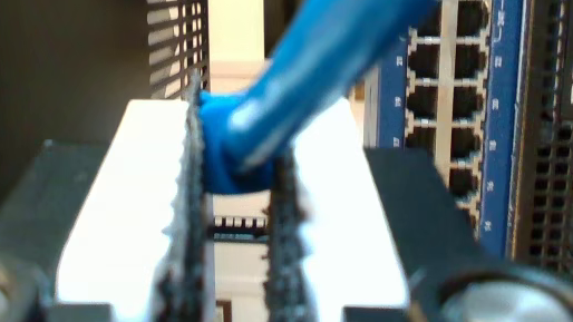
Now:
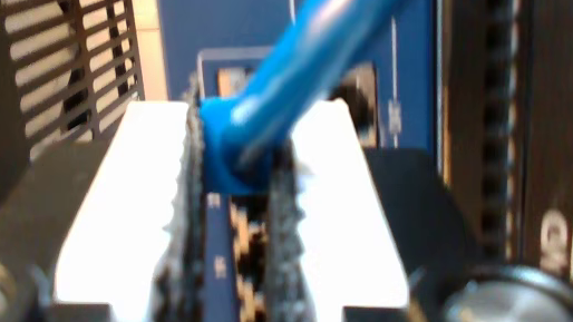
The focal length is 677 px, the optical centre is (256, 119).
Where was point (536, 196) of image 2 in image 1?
[571, 51]
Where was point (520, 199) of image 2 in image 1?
[563, 54]
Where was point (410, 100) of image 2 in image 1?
[508, 9]
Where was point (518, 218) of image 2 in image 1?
[562, 63]
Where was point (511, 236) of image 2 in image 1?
[558, 73]
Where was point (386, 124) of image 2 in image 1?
[494, 22]
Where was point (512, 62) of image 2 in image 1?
out of view
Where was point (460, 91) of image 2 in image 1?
out of view
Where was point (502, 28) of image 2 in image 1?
out of view
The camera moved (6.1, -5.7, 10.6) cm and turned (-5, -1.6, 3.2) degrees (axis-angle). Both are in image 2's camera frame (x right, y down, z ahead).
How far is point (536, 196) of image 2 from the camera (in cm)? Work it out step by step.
Same point in image 1: (571, 51)
Lens distortion: small
With the camera's turn undone = (571, 51) rotated by (5, 1.6, -3.2) degrees = (593, -29)
Shift in y = -29 - 196 = -225 px
Pixels from centre = -29 - 119 = -148 px
Depth = (focal length * move down - pixels from centre * move ahead) / shift = (677 * (-5.7) - (-148) * 10.6) / (-225) = (-3858.9 - (-1568.8)) / (-225) = -2290.1 / (-225) = 10.2 cm
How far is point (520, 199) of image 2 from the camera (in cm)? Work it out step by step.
Same point in image 1: (563, 54)
Lens distortion: small
With the camera's turn undone = (563, 54) rotated by (5, 1.6, -3.2) degrees = (585, -26)
Shift in y = -26 - 199 = -225 px
Pixels from centre = -26 - 119 = -145 px
Depth = (focal length * move down - pixels from centre * move ahead) / shift = (677 * (-5.7) - (-145) * 10.6) / (-225) = (-3858.9 - (-1537)) / (-225) = -2321.9 / (-225) = 10.3 cm
